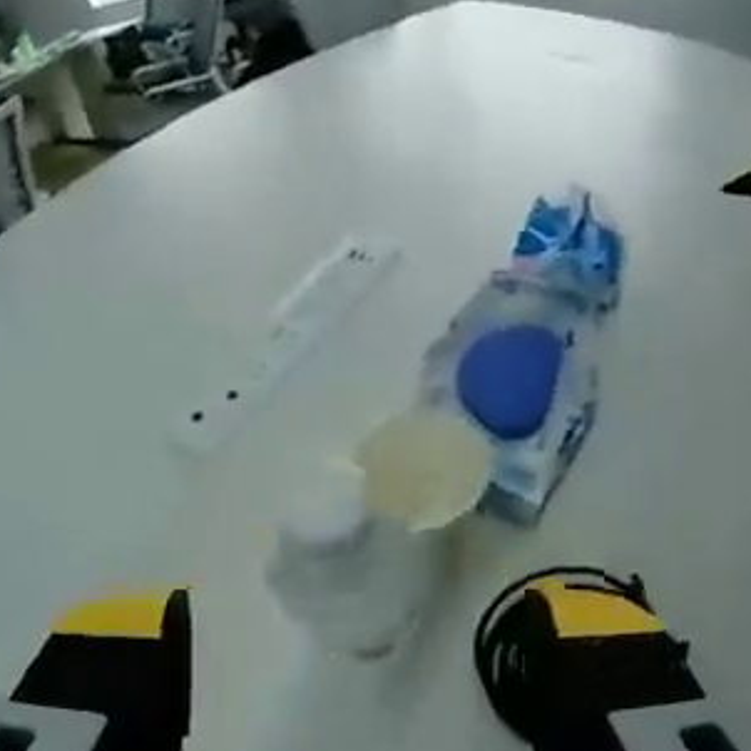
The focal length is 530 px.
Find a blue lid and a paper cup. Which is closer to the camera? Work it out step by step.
Blue lid: at (516, 381), depth: about 38.4 cm
Paper cup: at (423, 461), depth: about 28.1 cm
Comparison: 28.1 < 38.4
Closer: paper cup
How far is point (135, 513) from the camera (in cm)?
35.8
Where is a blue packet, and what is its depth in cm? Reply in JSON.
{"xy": [570, 247], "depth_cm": 47.8}
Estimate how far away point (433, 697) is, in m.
0.255
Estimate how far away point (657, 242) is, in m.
0.503
